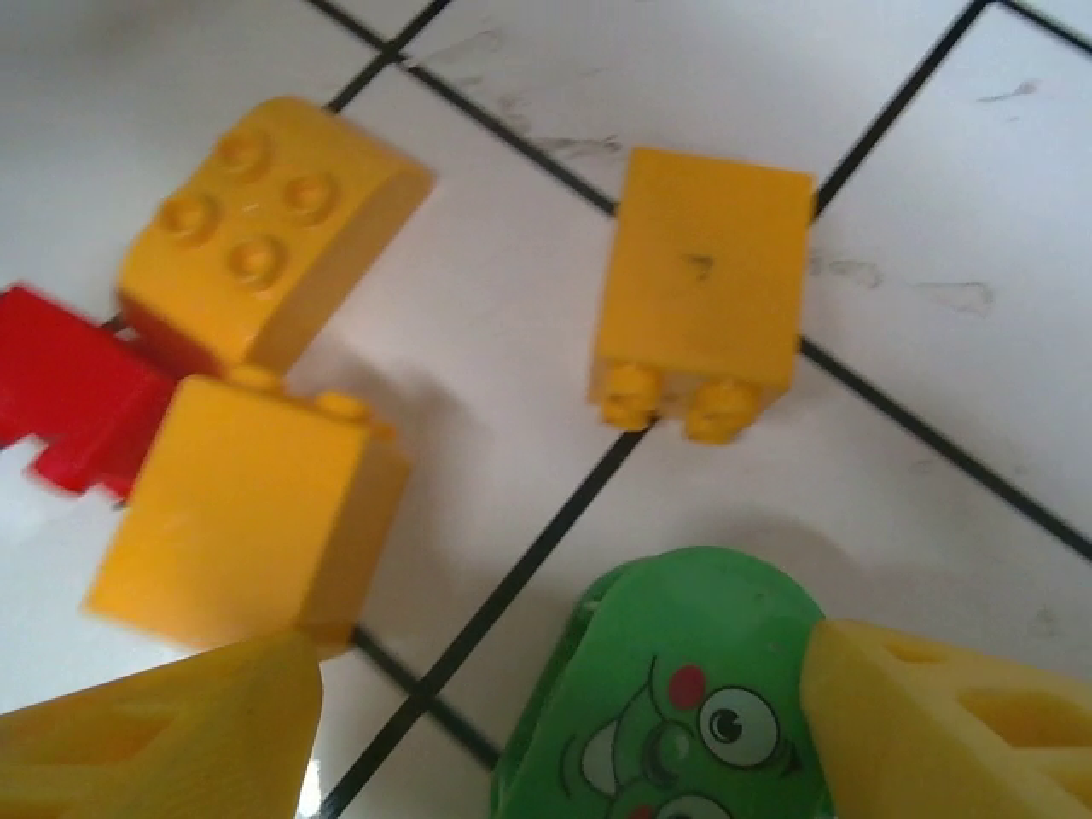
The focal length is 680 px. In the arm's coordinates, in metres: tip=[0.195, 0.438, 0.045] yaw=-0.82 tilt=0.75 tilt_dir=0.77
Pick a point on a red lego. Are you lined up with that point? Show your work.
Red lego: pixel (77, 391)
Going straight down, the gripper lands at: (560, 665)
Error right in the image ≈ -0.075 m
Error up in the image ≈ 0.041 m
Image right, in the arm's axes = (cos(yaw), sin(yaw)) = (cos(-0.82), sin(-0.82)) = (0.682, -0.731)
Image up, in the arm's axes = (-sin(yaw), cos(yaw)) = (0.731, 0.682)
Move = error right · image right + error up · image up = -0.075 · (0.682, -0.731) + 0.041 · (0.731, 0.682) = (-0.021, 0.083) m
New position = tip + move = (0.195, 0.438) + (-0.021, 0.083) = (0.174, 0.521) m
Length of the move = √((-0.021)² + 0.083²) = 0.086 m
Lined up (within 0.02 m)? 0.086 ≥ 0.02, so no
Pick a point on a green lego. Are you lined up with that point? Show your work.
Green lego: pixel (666, 715)
Going straight down, the gripper lands at: (560, 665)
Error right in the image ≈ 0.014 m
Error up in the image ≈ -0.007 m
Image right, in the arm's axes = (cos(yaw), sin(yaw)) = (cos(-0.82), sin(-0.82)) = (0.682, -0.731)
Image up, in the arm's axes = (-sin(yaw), cos(yaw)) = (0.731, 0.682)
Move = error right · image right + error up · image up = 0.014 · (0.682, -0.731) + (-0.007) · (0.731, 0.682) = (0.004, -0.015) m
New position = tip + move = (0.195, 0.438) + (0.004, -0.015) = (0.199, 0.423) m
Length of the move = √(0.004² + (-0.015)²) = 0.016 m
Lined up (within 0.02 m)? 0.016 < 0.02, so yes
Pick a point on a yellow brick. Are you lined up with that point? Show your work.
Yellow brick: pixel (248, 256)
Going straight down, the gripper lands at: (560, 665)
Error right in the image ≈ -0.056 m
Error up in the image ≈ 0.071 m
Image right, in the arm's axes = (cos(yaw), sin(yaw)) = (cos(-0.82), sin(-0.82)) = (0.682, -0.731)
Image up, in the arm's axes = (-sin(yaw), cos(yaw)) = (0.731, 0.682)
Move = error right · image right + error up · image up = -0.056 · (0.682, -0.731) + 0.071 · (0.731, 0.682) = (0.014, 0.089) m
New position = tip + move = (0.195, 0.438) + (0.014, 0.089) = (0.209, 0.527) m
Length of the move = √(0.014² + 0.089²) = 0.090 m
Lined up (within 0.02 m)? 0.090 ≥ 0.02, so no
